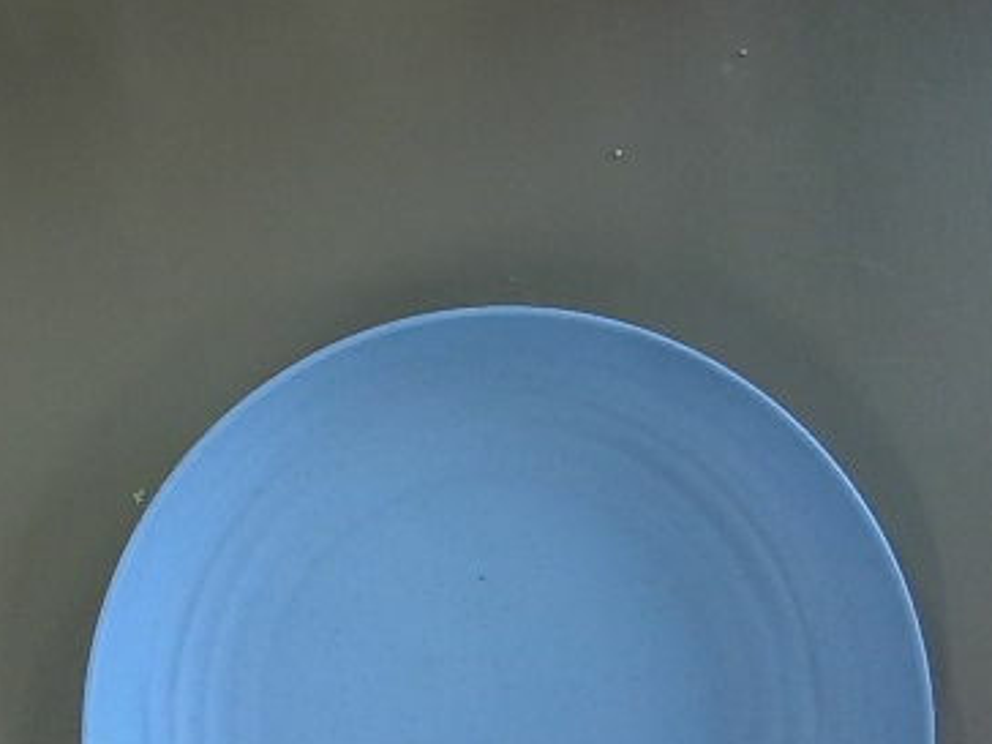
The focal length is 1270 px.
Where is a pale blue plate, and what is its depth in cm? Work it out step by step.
Position in the image: (508, 731)
Edge pixels: (88, 684), (927, 684)
Size in the image = 927 - 88 = 839 px
True size ≈ 22.6 cm
Distance from the camera = focal length · true size / size in the image = 1270 · 22.6 / 839 = 34.2 cm
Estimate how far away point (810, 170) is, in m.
0.376
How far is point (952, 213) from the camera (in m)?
0.377
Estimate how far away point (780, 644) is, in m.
0.356
